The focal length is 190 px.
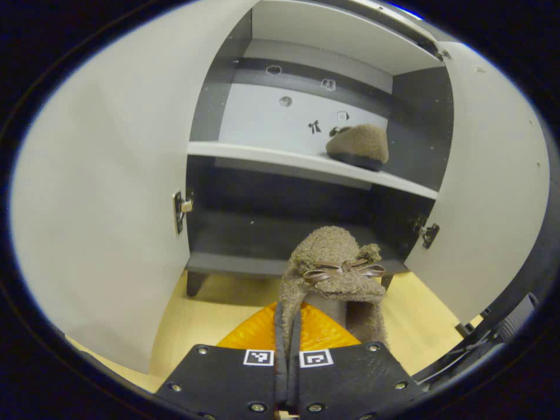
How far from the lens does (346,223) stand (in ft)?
1.823

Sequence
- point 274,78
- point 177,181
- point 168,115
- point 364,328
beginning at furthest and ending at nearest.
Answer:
1. point 274,78
2. point 177,181
3. point 168,115
4. point 364,328

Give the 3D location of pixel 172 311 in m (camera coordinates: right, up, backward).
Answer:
(-0.222, -0.236, -0.283)

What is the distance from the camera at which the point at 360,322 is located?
118 millimetres

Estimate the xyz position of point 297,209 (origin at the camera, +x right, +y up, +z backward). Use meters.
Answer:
(0.050, 0.003, -0.539)

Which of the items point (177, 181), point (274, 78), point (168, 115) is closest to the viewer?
point (168, 115)

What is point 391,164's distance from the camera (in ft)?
1.558

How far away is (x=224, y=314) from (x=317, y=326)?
306 millimetres

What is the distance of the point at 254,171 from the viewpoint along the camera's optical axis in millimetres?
483

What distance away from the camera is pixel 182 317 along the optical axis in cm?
27.8

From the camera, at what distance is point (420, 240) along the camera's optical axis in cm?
33.5

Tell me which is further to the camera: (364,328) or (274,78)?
(274,78)

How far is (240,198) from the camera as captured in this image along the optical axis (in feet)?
1.649

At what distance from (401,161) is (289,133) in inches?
12.90

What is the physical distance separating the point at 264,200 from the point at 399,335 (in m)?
0.580

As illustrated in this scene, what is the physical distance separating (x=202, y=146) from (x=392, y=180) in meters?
0.282

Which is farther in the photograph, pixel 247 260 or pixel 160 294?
pixel 247 260

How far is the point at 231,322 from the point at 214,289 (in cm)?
10.1

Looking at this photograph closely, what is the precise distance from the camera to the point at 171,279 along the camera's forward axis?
224 millimetres

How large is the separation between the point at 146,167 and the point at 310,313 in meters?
0.201

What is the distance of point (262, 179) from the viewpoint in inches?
19.46

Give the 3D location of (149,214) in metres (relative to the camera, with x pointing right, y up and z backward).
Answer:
(-0.139, -0.005, -0.164)

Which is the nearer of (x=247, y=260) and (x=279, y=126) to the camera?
(x=247, y=260)
